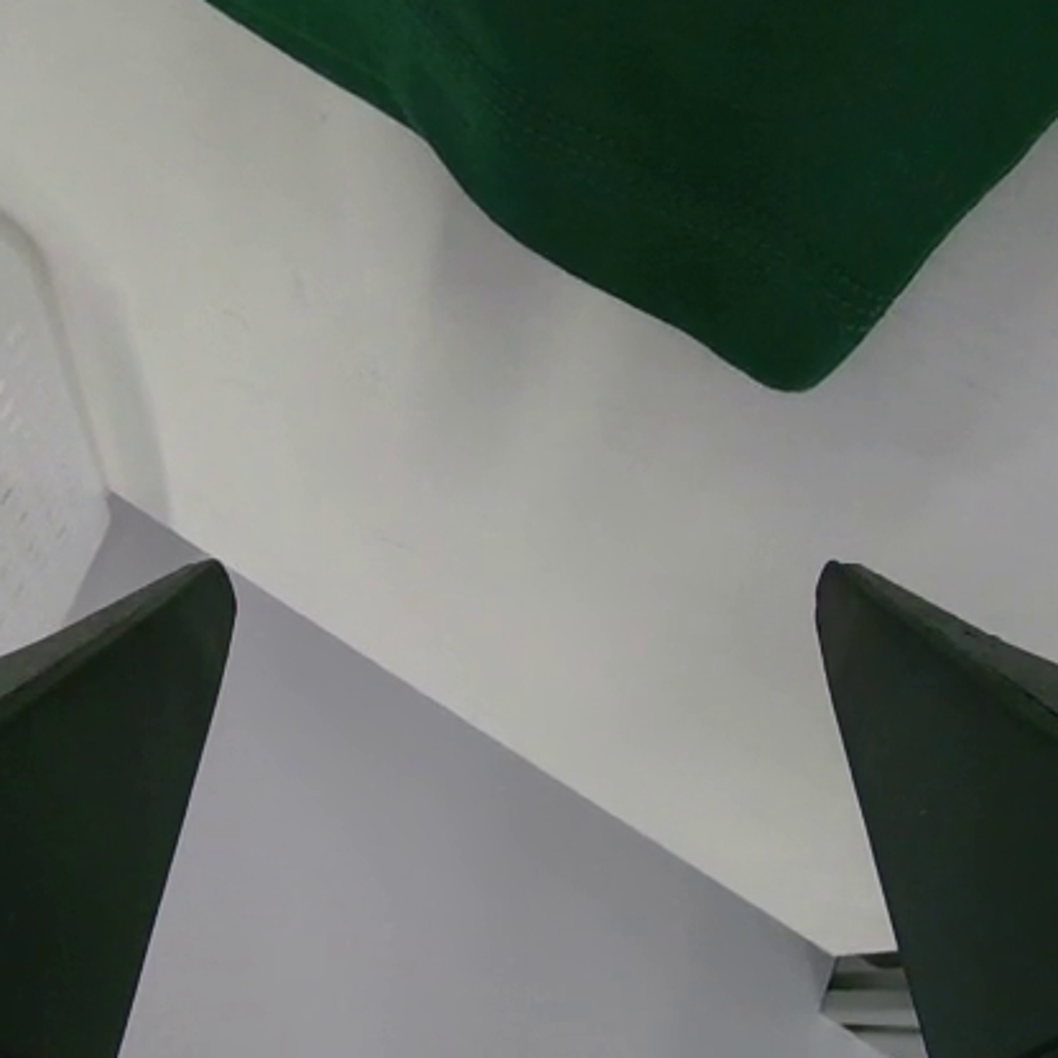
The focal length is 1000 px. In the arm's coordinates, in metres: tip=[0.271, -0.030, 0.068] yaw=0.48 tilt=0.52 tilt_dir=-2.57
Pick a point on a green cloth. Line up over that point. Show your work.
Green cloth: pixel (732, 70)
Where the gripper would land: (681, 336)
Gap right in the image ~ 0.002 m
Gap up in the image ~ 0.056 m
Image right, in the arm's axes = (cos(yaw), sin(yaw)) = (cos(0.48), sin(0.48)) = (0.887, 0.462)
Image up, in the arm's axes = (-sin(yaw), cos(yaw)) = (-0.462, 0.887)
Move = gap right * image right + gap up * image up = 0.002 * (0.887, 0.462) + 0.056 * (-0.462, 0.887) = (-0.024, 0.051) m
Goal = tip + move = (0.271, -0.030) + (-0.024, 0.051) = (0.247, 0.021) m
Distance to move = sqrt((-0.024)**2 + 0.051**2) = 0.056 m
Already lined up (within 0.02 m)? 0.056 >= 0.02, so no
